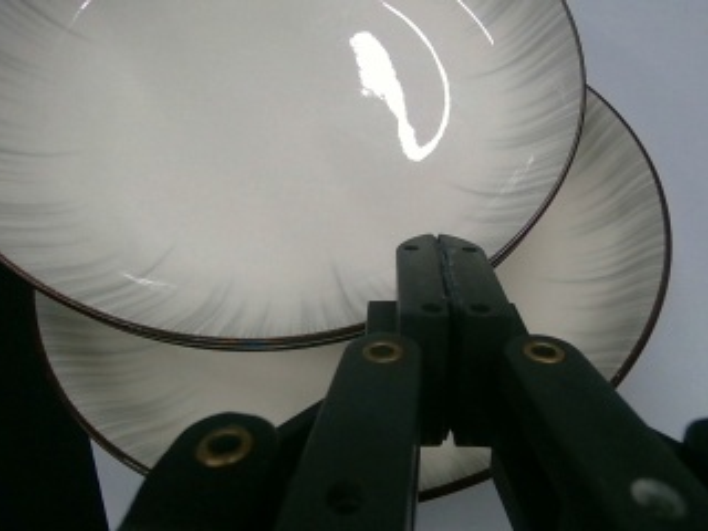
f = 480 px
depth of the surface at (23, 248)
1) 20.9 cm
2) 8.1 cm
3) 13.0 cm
3) 13.0 cm
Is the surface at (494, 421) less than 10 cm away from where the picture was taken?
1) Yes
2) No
1) Yes
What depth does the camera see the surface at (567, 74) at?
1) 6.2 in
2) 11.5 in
1) 6.2 in
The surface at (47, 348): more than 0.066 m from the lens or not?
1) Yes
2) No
1) Yes
